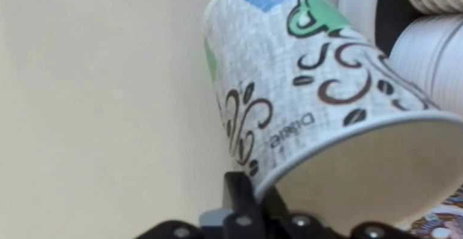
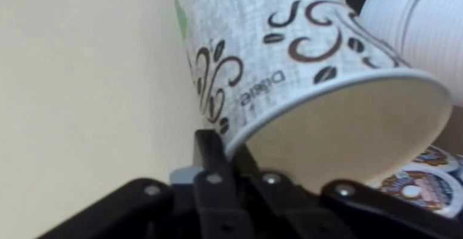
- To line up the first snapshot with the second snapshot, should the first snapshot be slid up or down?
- up
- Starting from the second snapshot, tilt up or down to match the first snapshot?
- up
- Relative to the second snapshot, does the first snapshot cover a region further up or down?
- up
